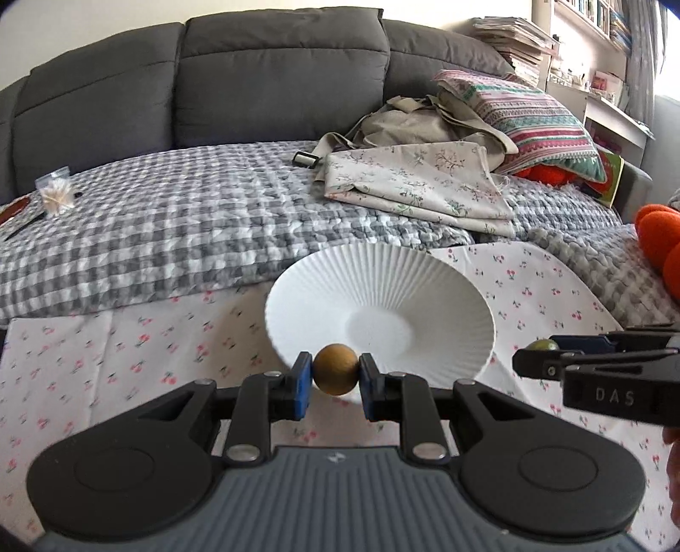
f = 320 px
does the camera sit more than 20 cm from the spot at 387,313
yes
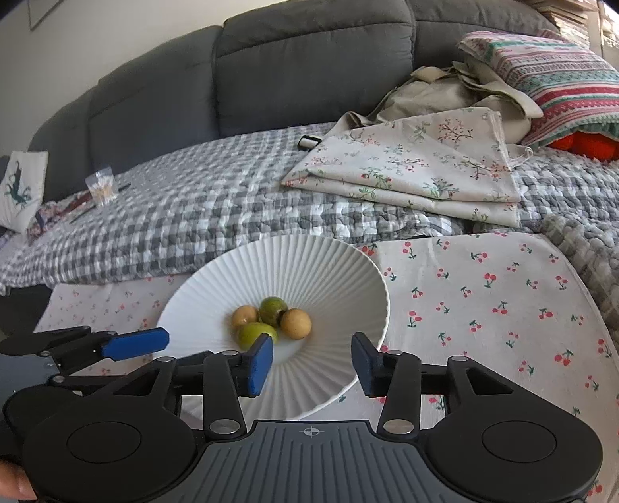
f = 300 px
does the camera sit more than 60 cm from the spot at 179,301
no
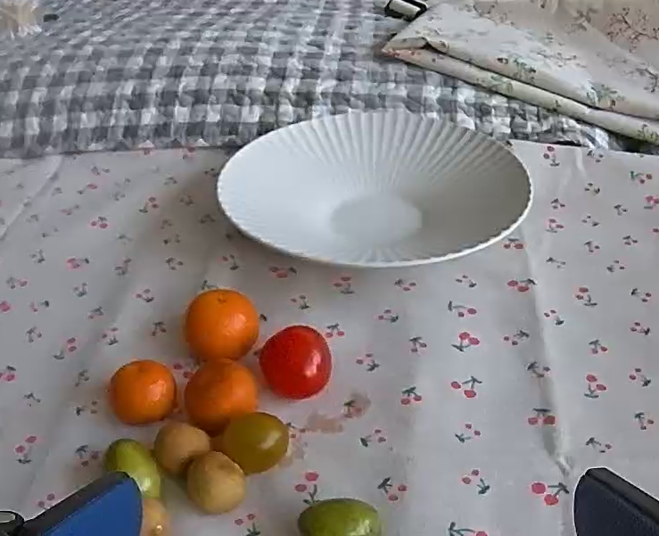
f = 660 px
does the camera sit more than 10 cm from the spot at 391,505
yes
